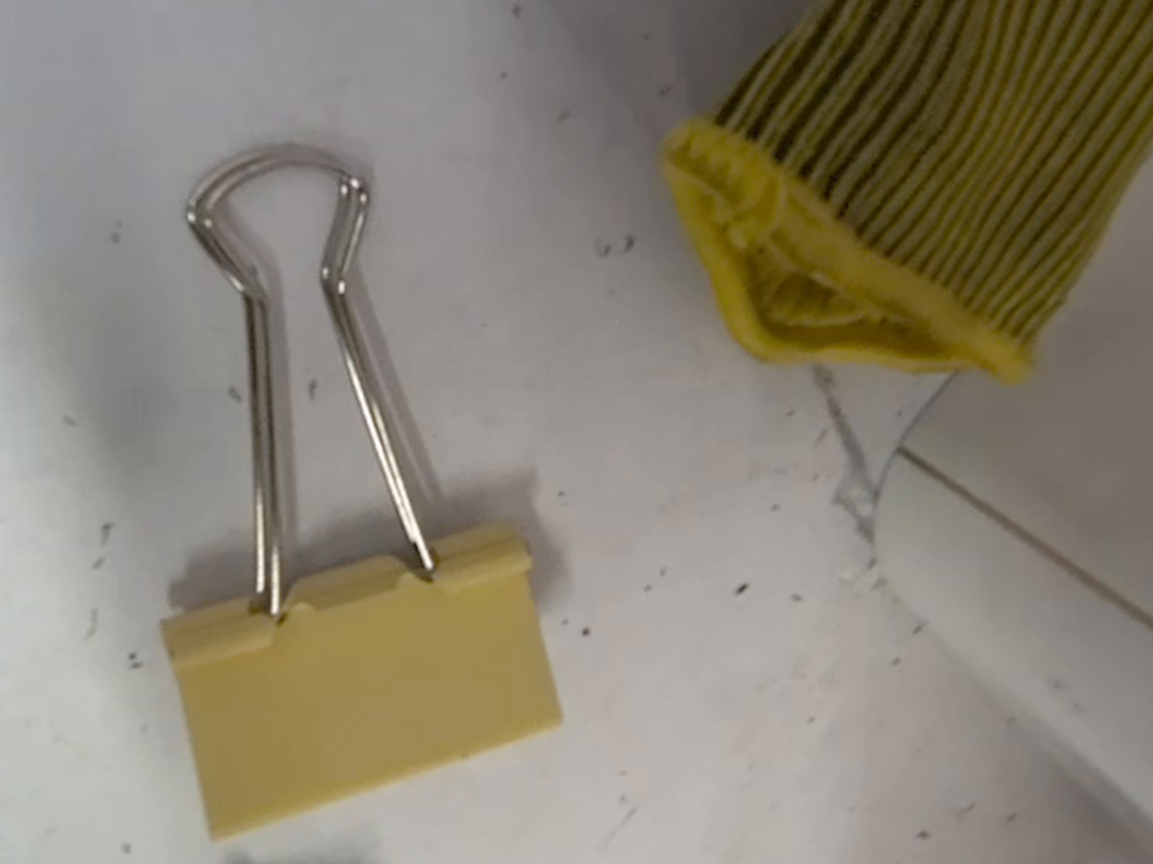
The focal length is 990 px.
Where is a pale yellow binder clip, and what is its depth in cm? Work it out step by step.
Pixel: (379, 671)
Edges: (240, 157), (391, 780)
Apparent span = √((391 - 240)² + (780 - 157)²) = 641 px
True span ≈ 8.3 cm
Distance = focal length · true span / apparent span = 990 · 8.3 / 641 = 12.8 cm
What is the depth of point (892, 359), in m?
0.148
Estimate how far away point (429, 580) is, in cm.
14.2
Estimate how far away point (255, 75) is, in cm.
11.4
